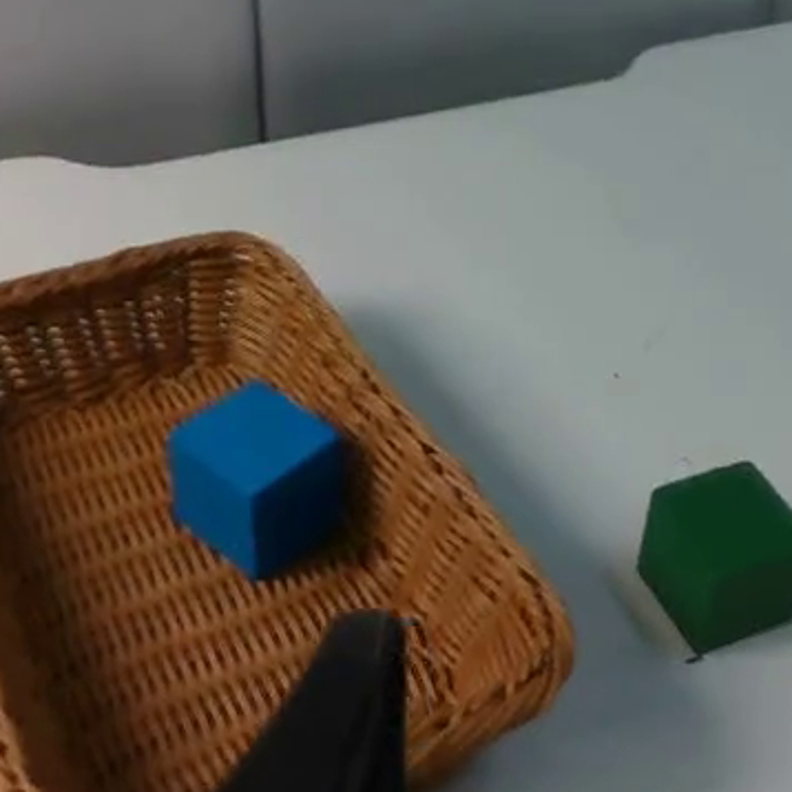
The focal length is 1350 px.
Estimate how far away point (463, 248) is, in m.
0.766
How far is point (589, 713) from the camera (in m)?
0.533
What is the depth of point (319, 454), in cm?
54.3
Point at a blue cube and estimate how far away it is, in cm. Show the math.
Position in the image: (257, 476)
Endpoints: (182, 421), (333, 532)
Span in the image = √((333 - 182)² + (532 - 421)²) = 187 px
True span ≈ 8.0 cm
Depth = focal length · true span / span in the image = 1350 · 8.0 / 187 = 57.8 cm
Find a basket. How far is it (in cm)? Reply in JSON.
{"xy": [485, 534], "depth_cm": 51.0}
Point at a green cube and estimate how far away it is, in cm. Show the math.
Position in the image: (726, 551)
Endpoints: (688, 476), (756, 634)
Span in the image = √((756 - 688)² + (634 - 476)²) = 172 px
True span ≈ 7.0 cm
Depth = focal length · true span / span in the image = 1350 · 7.0 / 172 = 54.9 cm
